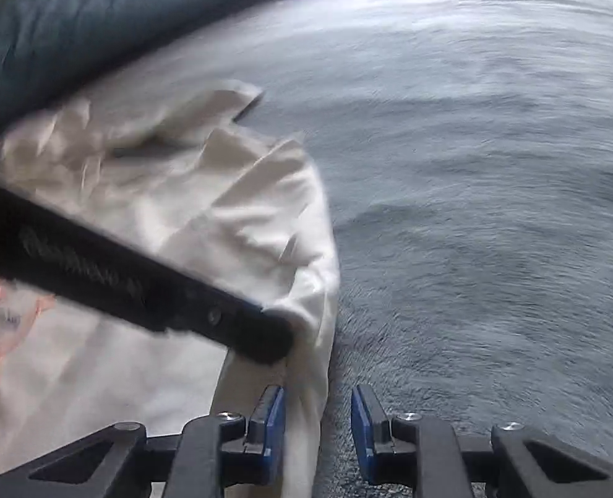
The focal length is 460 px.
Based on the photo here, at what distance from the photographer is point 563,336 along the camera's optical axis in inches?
6.58

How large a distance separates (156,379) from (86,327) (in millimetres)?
76

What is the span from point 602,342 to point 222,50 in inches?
27.81

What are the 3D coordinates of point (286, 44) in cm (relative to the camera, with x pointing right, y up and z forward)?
(-3.1, 29.7, 63.0)

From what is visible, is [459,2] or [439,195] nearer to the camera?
[439,195]

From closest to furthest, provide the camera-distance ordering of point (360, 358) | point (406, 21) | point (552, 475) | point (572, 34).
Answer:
point (552, 475), point (360, 358), point (572, 34), point (406, 21)

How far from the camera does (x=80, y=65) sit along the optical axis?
86.9cm

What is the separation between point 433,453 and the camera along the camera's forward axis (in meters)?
0.08

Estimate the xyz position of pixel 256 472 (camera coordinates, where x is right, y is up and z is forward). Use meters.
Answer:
(-0.010, -0.045, 0.086)

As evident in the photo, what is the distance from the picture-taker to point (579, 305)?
17.6 centimetres

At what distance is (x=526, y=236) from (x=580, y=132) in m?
0.13

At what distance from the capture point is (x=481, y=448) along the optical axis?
80 mm

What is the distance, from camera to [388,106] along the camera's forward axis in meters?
0.37

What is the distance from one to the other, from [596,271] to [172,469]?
0.20 meters

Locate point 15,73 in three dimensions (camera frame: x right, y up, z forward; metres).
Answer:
(-0.580, 0.364, 0.755)

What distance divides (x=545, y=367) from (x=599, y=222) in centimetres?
10.0

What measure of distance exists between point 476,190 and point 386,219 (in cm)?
5.7

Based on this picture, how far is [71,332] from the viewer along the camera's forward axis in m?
0.25

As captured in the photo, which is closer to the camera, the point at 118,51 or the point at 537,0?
the point at 537,0

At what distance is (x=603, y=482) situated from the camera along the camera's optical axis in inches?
2.22

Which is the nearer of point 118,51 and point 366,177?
point 366,177

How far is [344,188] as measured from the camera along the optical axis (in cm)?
29.2

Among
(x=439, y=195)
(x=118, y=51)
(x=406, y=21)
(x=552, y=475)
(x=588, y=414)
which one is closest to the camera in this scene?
(x=552, y=475)
